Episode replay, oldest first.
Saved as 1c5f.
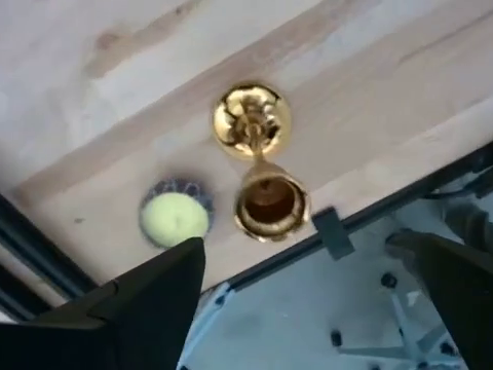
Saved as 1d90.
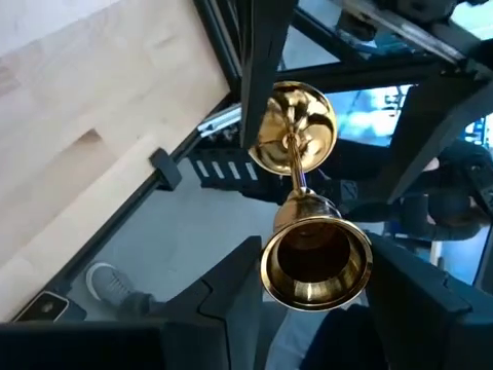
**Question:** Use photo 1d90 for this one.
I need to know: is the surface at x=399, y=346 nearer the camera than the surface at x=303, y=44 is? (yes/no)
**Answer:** yes

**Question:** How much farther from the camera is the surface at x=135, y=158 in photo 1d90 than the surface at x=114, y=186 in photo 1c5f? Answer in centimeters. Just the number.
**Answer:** 12.5

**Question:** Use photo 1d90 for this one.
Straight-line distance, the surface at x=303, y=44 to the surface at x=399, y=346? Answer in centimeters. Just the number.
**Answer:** 54.8

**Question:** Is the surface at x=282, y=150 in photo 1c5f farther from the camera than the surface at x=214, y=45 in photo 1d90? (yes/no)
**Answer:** no

